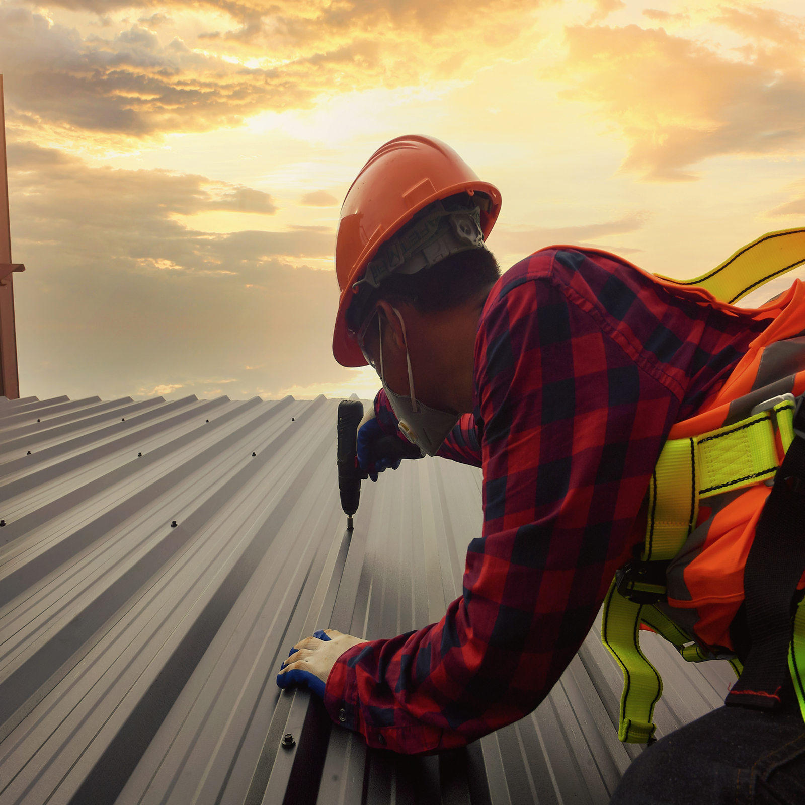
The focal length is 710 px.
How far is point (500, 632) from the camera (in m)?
0.635
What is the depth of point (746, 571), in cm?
59.7
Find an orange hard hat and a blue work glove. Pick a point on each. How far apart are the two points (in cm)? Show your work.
Orange hard hat: at (392, 210), depth ≈ 88.4 cm
Blue work glove: at (303, 674), depth ≈ 81.0 cm
Gap across the image ≈ 55.6 cm
Depth gap = 88.4 − 81.0 = 7.4 cm
Total distance = √(gap across the image² + depth gap²) = √(55.6² + 7.4²) = 56.1 cm
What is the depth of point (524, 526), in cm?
62.1
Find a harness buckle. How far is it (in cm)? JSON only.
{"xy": [642, 581], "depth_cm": 69.5}
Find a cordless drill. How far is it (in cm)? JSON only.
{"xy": [349, 457], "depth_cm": 127.3}
